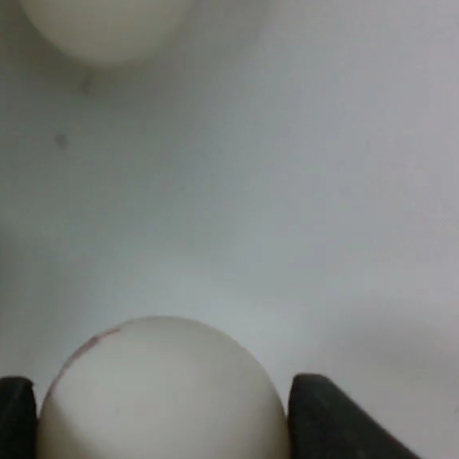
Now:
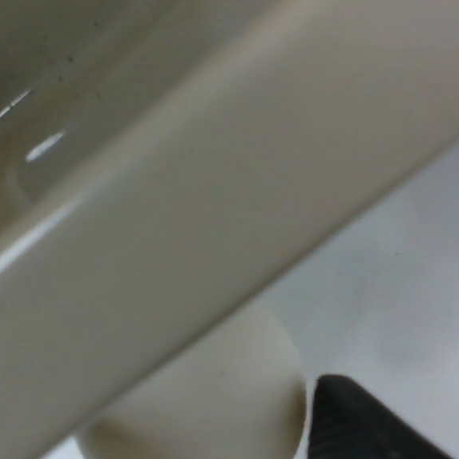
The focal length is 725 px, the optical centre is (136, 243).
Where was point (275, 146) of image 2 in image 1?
out of view
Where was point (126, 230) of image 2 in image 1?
out of view
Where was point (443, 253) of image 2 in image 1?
[63, 221]
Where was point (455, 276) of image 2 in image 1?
[78, 235]
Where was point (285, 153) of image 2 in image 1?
out of view
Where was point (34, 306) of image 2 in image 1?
out of view
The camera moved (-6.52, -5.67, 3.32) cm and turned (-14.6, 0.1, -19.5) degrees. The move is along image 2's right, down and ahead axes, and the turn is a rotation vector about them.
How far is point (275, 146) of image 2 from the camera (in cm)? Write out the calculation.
Same point in image 1: out of view, so can't triangulate
Estimated depth: about 4.7 cm
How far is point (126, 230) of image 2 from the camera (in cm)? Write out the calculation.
Same point in image 1: out of view, so can't triangulate
Estimated depth: about 4.8 cm
